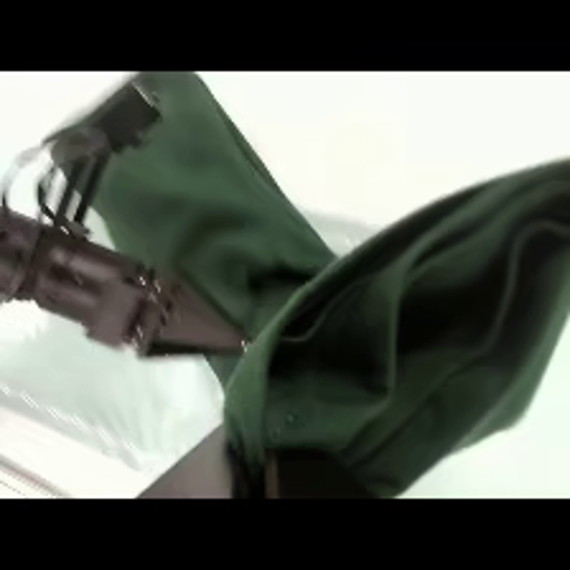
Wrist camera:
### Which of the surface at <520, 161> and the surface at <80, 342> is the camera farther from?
surface at <80, 342>

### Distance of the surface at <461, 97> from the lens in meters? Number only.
0.446

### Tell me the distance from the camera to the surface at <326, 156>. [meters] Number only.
0.489

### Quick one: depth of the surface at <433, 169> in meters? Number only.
0.449

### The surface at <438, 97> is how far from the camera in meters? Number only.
0.452

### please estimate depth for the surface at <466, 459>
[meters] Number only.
0.427

